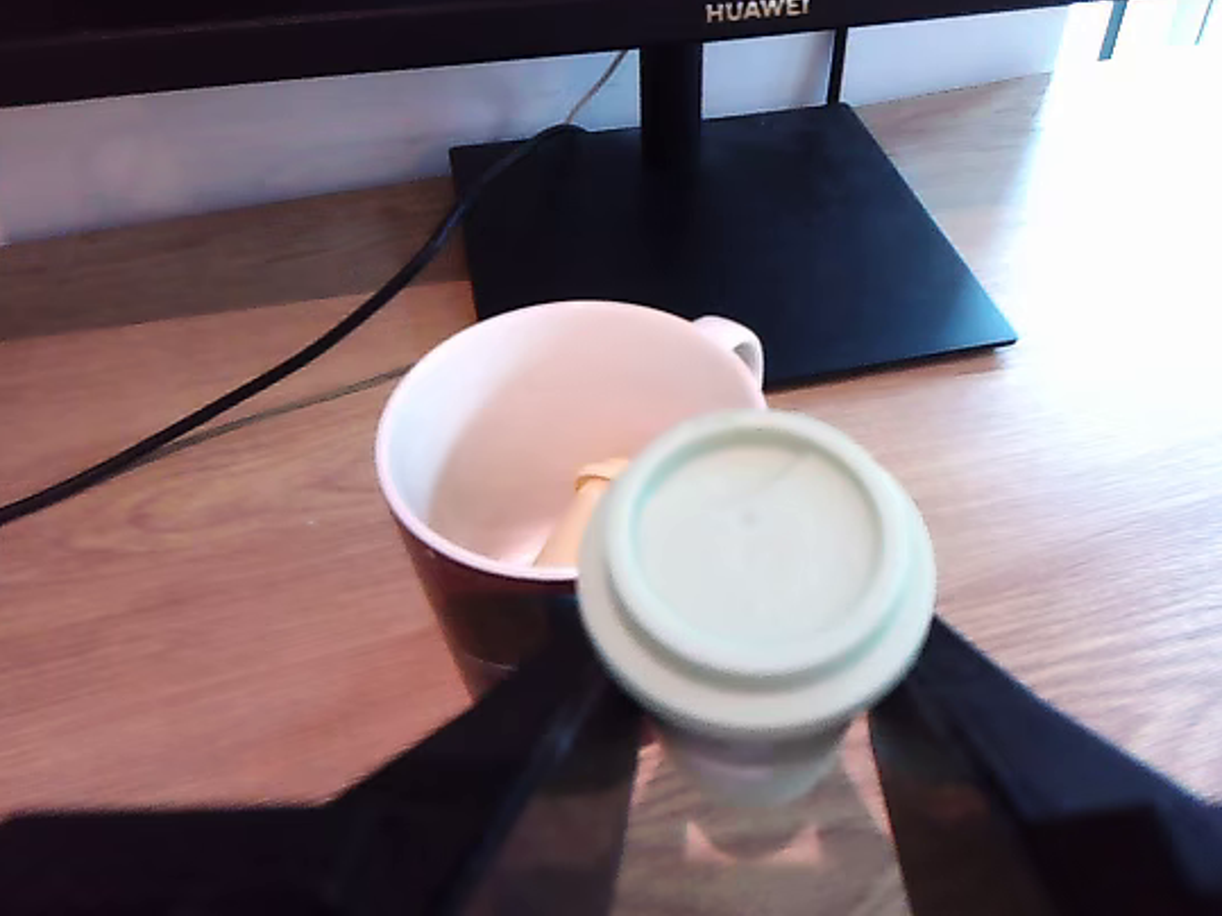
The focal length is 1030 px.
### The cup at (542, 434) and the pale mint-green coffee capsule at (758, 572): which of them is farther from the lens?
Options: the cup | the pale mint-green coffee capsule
the cup

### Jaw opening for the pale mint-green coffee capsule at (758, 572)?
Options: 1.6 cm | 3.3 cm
3.3 cm

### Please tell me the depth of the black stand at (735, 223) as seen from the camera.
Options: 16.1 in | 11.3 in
16.1 in

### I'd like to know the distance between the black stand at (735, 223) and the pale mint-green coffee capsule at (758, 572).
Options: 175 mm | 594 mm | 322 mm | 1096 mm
322 mm

